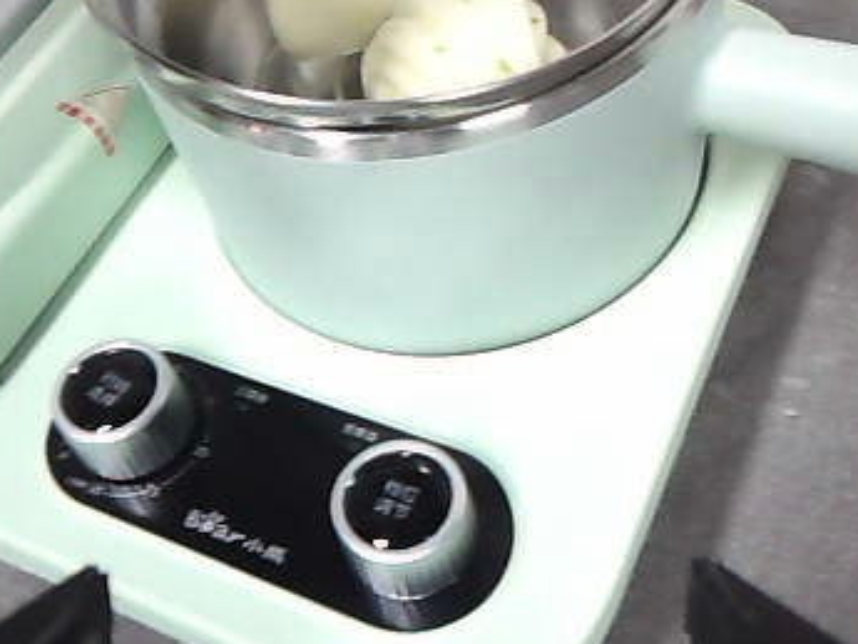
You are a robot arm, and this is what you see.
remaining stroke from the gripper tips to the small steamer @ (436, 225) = 15.2 cm
